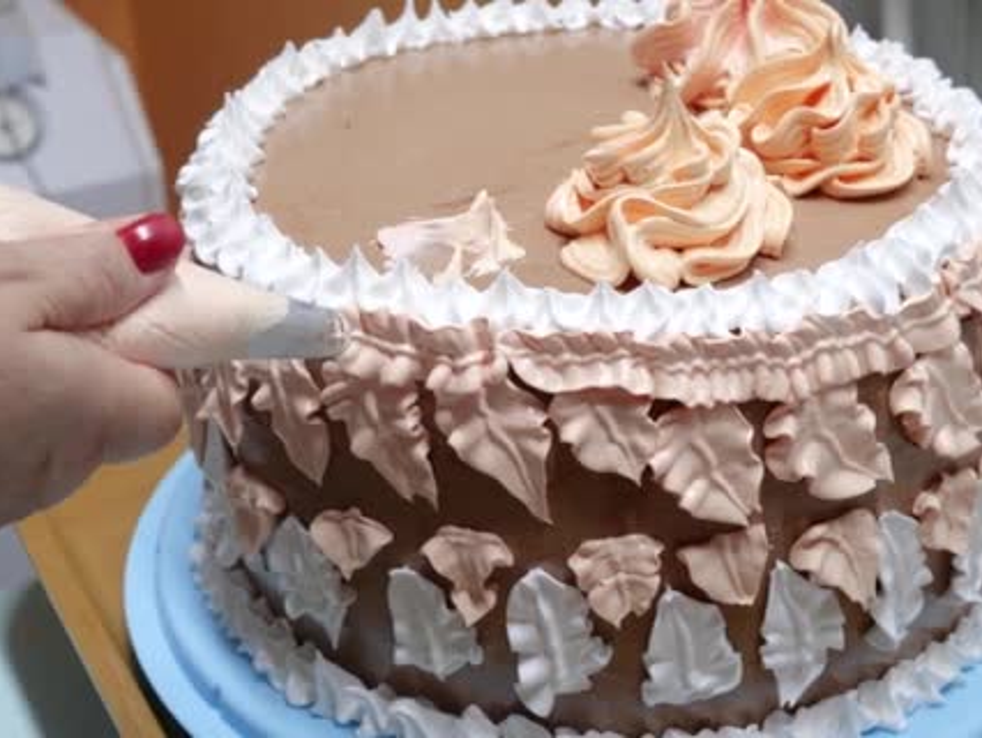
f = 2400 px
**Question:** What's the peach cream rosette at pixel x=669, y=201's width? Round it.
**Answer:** around 6 cm

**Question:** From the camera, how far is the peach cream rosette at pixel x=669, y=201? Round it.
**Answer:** around 63 cm

